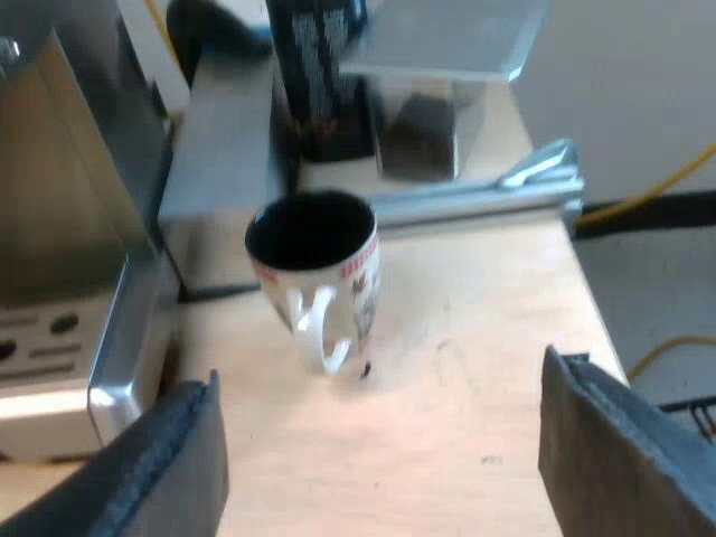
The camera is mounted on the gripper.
Work out whether the spot at 321,487 or the spot at 611,83 is the more distant one.
the spot at 611,83
How far from the camera would you say the spot at 585,72 is, in centimetres?
139.2 centimeters
Of the spot at 93,58 and the spot at 333,145, which lies nearer to the camera?
the spot at 93,58
Give the depth of the spot at 265,232 relative to the camera. Measure in centimetres.
43.2 centimeters
In this image, is the spot at 263,71 over 40 centimeters away from the camera? (yes/no)
yes
